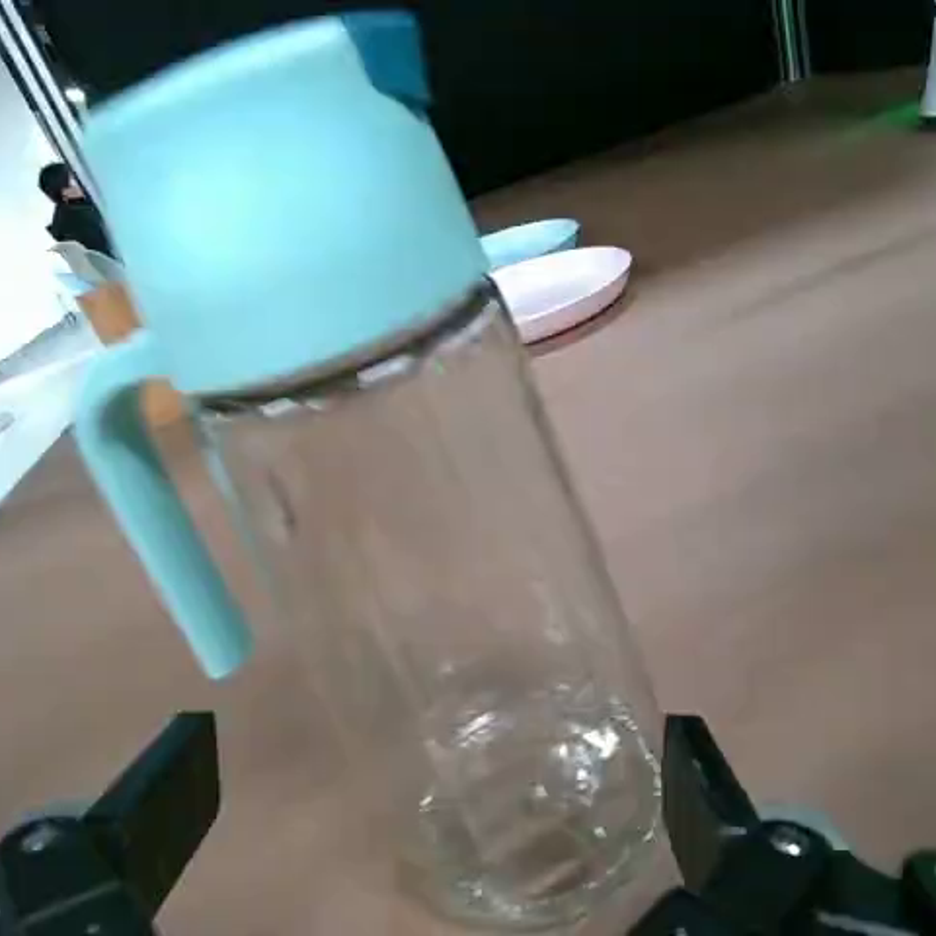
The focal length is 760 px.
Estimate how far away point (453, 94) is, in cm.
120.3
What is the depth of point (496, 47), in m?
1.186
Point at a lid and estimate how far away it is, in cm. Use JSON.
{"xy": [279, 195], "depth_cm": 11.9}
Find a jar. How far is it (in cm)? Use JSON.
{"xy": [441, 644], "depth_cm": 15.1}
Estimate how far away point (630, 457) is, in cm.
37.9
